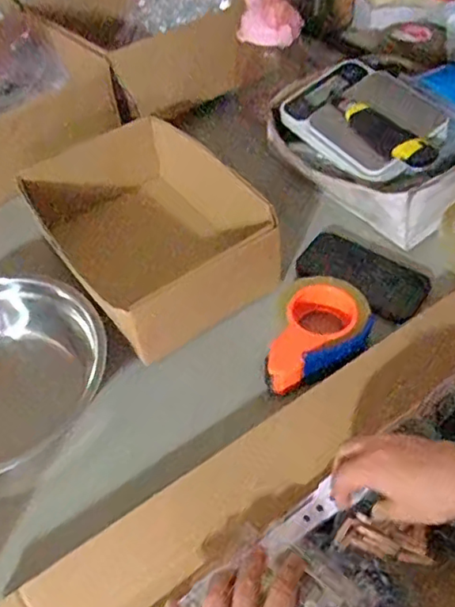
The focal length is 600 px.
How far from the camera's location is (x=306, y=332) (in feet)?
2.183

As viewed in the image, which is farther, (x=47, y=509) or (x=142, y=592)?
(x=47, y=509)

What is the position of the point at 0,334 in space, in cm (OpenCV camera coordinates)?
(-26.4, 3.6, 69.7)

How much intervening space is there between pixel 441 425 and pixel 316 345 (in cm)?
15.3

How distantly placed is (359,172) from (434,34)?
587mm

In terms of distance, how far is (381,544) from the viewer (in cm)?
51.9

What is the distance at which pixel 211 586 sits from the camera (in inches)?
19.06

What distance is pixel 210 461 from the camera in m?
0.578

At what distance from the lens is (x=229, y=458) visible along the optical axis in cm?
58.3

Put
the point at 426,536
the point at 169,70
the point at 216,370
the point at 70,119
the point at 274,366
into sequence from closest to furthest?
1. the point at 426,536
2. the point at 274,366
3. the point at 216,370
4. the point at 70,119
5. the point at 169,70

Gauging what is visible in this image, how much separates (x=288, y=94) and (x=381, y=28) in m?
0.398

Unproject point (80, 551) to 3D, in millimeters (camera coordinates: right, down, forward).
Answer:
(-133, 223, 536)

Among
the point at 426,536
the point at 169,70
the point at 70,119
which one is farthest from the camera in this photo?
the point at 169,70

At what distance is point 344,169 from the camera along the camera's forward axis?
0.778m

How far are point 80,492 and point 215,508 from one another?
19.5cm

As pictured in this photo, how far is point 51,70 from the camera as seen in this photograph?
1.077 m

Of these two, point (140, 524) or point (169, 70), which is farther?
point (169, 70)

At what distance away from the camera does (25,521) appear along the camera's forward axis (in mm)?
646

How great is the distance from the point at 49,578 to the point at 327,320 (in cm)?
39.6

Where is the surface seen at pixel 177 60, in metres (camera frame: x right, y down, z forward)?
(-0.092, -0.452, 1.120)

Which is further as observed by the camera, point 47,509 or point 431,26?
point 431,26

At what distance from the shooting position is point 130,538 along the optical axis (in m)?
0.548

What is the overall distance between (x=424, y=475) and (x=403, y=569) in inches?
4.30
